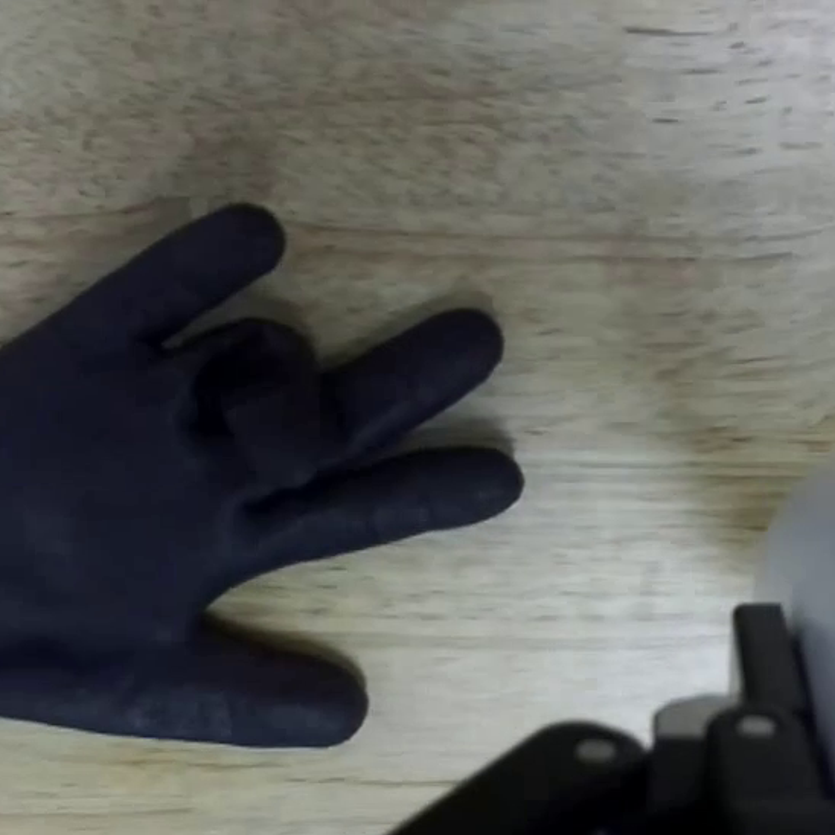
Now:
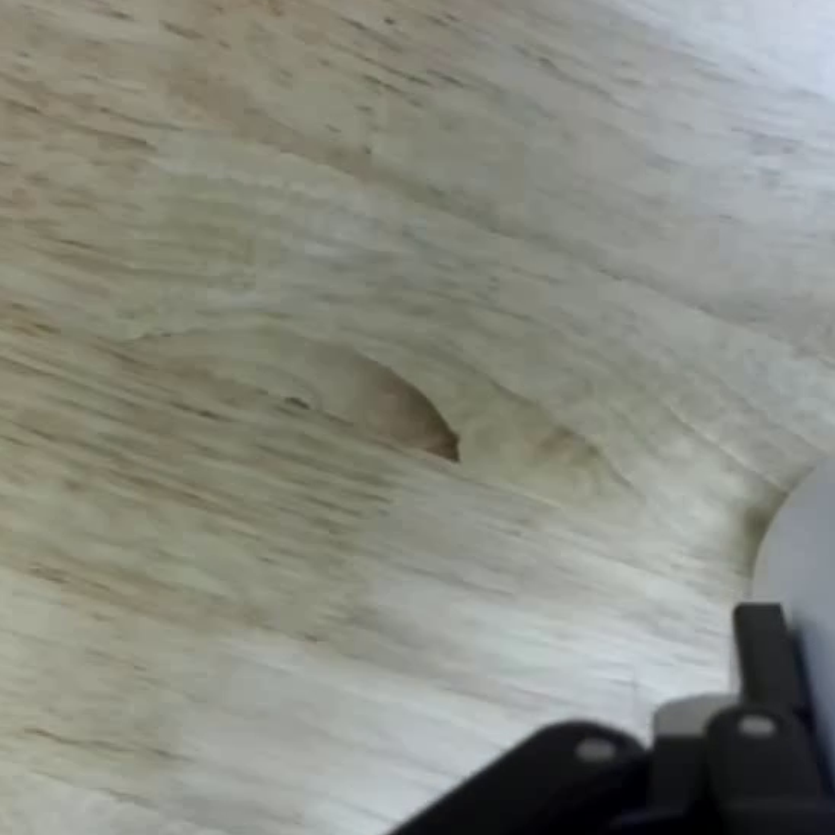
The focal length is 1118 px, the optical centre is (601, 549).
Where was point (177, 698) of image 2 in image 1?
out of view
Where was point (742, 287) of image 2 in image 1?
out of view
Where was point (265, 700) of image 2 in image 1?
out of view
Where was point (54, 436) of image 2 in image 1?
[766, 526]
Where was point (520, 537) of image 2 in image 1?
out of view
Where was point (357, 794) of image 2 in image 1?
out of view
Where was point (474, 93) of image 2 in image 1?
out of view
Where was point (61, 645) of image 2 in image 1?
hidden
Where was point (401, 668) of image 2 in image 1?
out of view
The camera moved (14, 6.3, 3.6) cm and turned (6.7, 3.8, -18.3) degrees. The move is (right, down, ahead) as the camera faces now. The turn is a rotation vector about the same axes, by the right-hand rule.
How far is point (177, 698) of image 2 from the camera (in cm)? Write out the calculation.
In image 1: out of view, so can't triangulate
Depth ≈ 26.1 cm
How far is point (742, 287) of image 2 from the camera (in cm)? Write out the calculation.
In image 1: out of view, so can't triangulate
Depth ≈ 24.9 cm
